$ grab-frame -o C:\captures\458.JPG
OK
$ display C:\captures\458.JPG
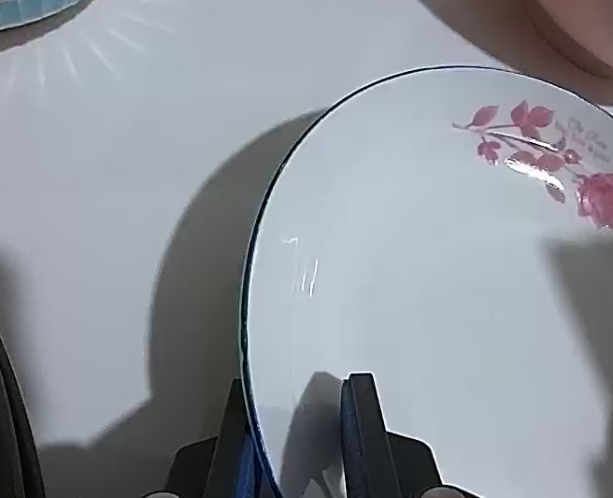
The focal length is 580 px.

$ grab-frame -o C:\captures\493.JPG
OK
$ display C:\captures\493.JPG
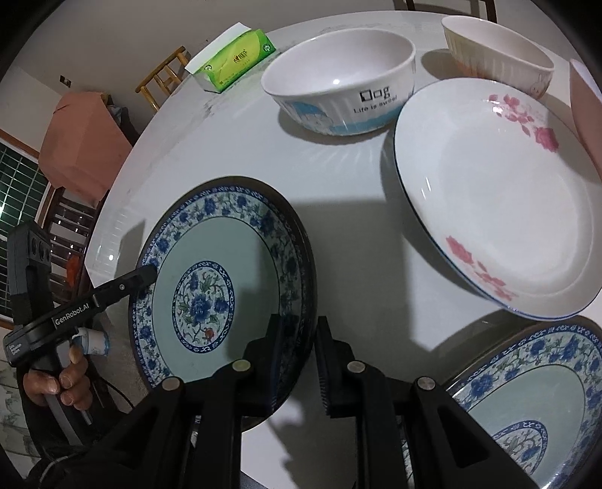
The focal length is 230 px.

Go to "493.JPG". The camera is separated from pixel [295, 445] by 11.2 centimetres.
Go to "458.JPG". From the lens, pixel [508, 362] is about 15.5 centimetres away.
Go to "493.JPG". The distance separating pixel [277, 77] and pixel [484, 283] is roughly 19.4 centimetres.
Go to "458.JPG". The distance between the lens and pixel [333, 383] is 13.0 centimetres.
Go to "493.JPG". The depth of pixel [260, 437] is 12.2 centimetres.
